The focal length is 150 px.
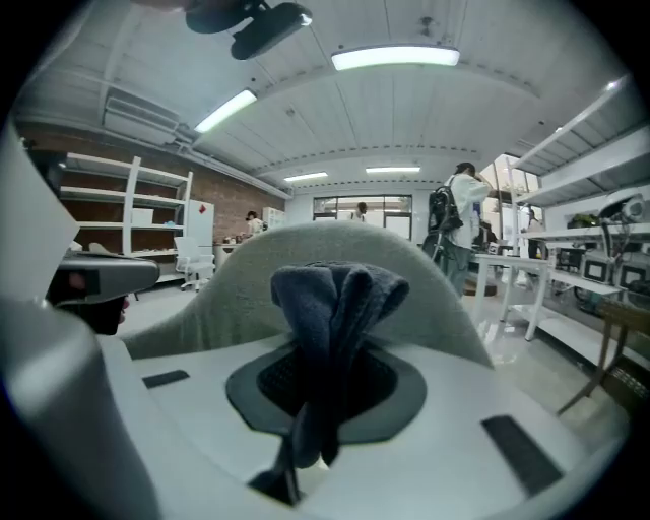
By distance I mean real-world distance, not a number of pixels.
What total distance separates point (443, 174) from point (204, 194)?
605.5 cm

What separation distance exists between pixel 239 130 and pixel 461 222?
3.645 metres

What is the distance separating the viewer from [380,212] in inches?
186.60

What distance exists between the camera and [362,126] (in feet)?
7.176

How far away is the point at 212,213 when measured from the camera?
98.98 inches

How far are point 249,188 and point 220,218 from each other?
1321mm

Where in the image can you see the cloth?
(330, 296)

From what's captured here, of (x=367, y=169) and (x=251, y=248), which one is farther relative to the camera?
(x=367, y=169)

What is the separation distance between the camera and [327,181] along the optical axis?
4.725m

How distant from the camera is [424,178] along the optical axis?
383.5cm

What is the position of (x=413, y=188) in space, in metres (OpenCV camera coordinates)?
(2.634, -2.122, 4.208)

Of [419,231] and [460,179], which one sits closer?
[460,179]

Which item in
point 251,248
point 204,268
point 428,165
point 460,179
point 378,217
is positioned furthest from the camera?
point 378,217

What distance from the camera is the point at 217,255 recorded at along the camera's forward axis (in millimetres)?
2837

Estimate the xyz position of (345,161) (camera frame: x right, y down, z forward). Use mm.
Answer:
(410, -2383, 3503)

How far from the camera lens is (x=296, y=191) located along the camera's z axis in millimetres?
5245

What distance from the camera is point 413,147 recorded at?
255.9 cm

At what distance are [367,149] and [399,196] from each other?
215.2 centimetres
